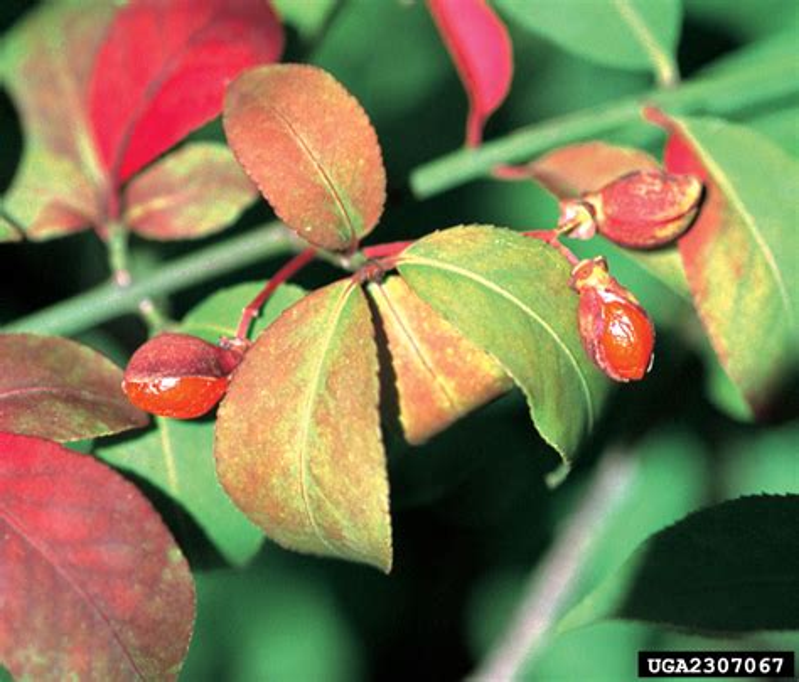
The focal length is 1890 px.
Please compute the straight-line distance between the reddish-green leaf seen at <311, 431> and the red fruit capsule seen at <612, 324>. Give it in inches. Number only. 1
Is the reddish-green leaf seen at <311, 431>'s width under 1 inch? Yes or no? Yes
